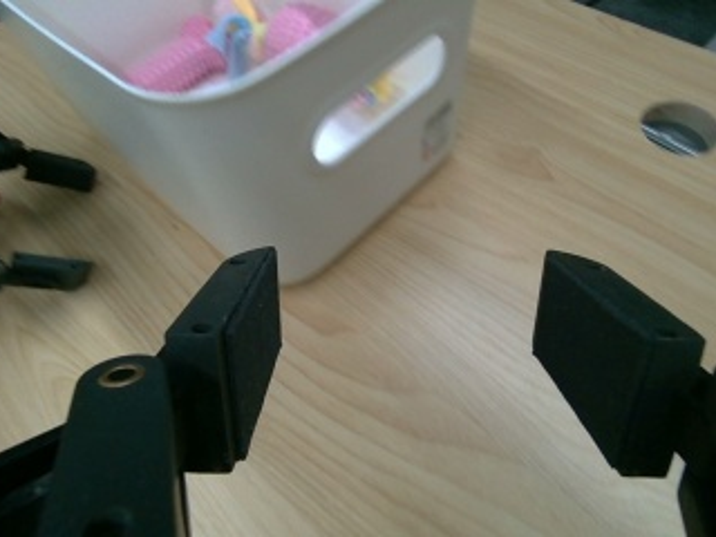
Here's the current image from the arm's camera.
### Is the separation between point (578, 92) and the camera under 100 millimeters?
No.

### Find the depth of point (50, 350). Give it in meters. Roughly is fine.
0.28 meters.

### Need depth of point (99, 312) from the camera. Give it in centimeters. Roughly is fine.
29 centimeters.

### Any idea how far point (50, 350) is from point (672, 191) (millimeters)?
384 millimeters.

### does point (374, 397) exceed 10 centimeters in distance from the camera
Yes.

